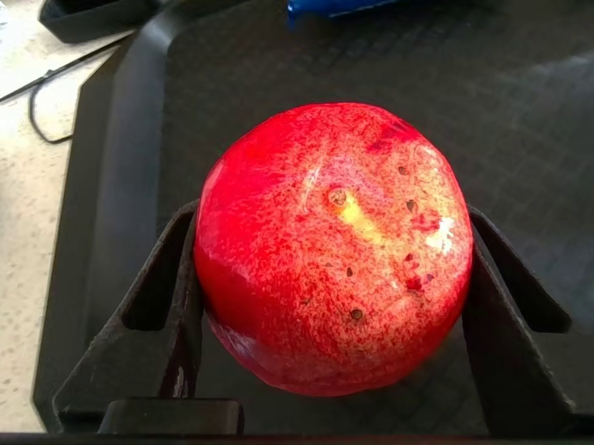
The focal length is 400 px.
> What distance is the surface at <77, 337> from the camera at?
17 cm
> For this image, is the surface at <301, 425> less than 30 cm away from the camera?
Yes
> If you measured from the camera, how much farther would the surface at <16, 246> be than the surface at <404, 419>?
11 cm
